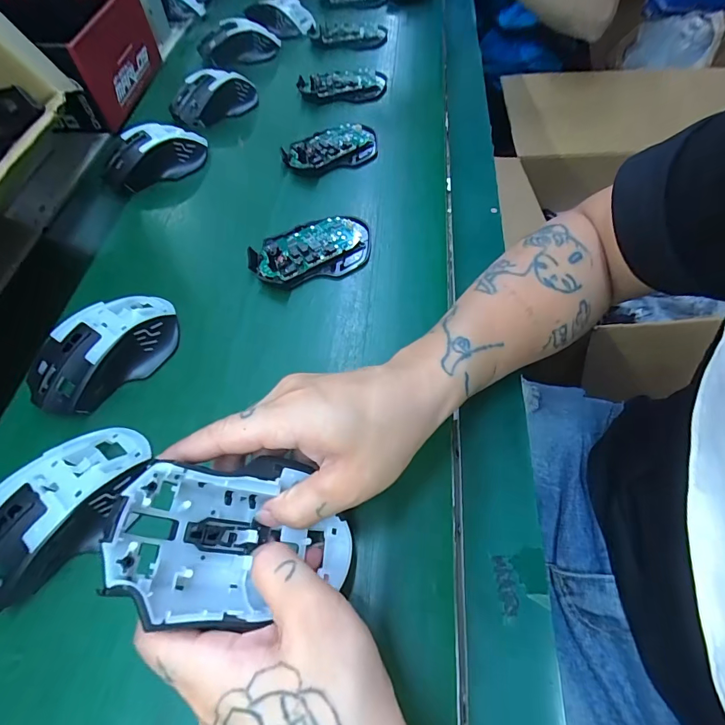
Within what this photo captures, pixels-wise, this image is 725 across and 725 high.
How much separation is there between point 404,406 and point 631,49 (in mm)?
1521

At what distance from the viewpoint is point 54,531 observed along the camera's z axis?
23.1cm

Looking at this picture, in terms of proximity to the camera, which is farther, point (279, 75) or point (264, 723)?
point (279, 75)

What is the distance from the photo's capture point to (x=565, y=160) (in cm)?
69.8

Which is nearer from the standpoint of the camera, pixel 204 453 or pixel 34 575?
pixel 204 453

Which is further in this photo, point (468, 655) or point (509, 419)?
point (509, 419)

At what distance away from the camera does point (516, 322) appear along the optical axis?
0.266 metres

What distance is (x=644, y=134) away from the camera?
0.874m

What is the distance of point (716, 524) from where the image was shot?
229mm

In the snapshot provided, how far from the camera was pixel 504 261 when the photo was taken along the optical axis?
299 millimetres

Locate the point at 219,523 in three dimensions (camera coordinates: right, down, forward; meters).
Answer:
(-0.077, 0.087, 0.219)

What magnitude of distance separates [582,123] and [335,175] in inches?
27.57

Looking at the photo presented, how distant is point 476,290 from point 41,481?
0.983 ft

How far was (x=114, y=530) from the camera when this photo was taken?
17.7 centimetres

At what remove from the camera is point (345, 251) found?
0.377 m

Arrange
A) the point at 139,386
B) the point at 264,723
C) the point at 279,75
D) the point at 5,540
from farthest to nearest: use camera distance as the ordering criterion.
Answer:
the point at 279,75 → the point at 139,386 → the point at 5,540 → the point at 264,723

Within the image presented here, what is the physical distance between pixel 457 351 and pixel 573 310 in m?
0.105

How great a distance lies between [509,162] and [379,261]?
45.2 cm

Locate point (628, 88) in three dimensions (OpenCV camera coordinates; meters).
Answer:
(0.518, -0.533, 0.793)

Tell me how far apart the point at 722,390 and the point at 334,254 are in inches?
11.43

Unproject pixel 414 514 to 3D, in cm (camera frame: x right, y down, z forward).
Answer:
(3.4, 9.8, 26.2)

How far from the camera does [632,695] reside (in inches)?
12.36

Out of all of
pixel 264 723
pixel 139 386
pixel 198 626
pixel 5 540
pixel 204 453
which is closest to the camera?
pixel 264 723
